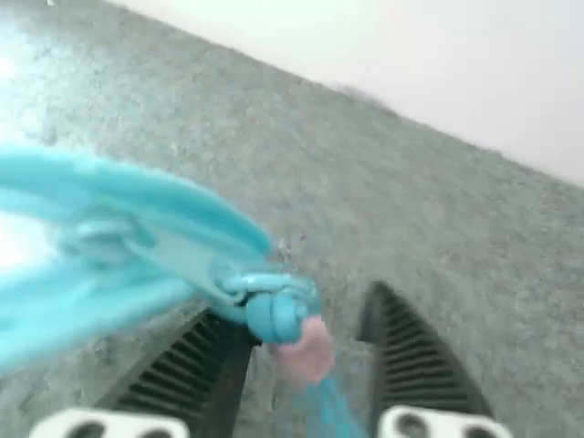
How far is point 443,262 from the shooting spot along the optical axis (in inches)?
12.74

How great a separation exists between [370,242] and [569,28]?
8.77 inches

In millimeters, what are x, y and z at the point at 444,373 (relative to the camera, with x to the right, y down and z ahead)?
(30, 33, 88)

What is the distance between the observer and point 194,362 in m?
0.093

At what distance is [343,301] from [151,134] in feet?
0.756

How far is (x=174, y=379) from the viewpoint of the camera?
0.087 meters

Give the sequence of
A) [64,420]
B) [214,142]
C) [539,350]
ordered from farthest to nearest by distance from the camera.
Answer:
[214,142] → [539,350] → [64,420]

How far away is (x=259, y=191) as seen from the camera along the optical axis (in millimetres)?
350

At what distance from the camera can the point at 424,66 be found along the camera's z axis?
0.387 meters

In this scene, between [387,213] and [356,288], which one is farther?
[387,213]

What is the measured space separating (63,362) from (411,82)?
0.368m

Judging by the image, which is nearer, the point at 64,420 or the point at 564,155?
the point at 64,420

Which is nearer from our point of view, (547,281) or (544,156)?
(547,281)

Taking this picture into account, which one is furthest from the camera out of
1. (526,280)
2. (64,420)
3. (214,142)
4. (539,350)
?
(214,142)

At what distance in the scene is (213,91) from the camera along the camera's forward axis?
1.384 feet

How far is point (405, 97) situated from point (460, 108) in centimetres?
5.4

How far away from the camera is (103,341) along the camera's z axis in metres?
0.261

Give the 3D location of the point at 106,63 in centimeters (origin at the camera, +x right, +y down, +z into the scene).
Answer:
(-20.4, -16.3, 43.0)

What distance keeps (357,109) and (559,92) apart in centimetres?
18.0

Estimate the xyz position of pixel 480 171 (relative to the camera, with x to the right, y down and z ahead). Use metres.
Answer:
(0.168, -0.046, 0.391)

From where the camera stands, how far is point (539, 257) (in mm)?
335

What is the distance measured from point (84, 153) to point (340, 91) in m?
0.259

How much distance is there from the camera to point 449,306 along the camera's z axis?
0.984 feet
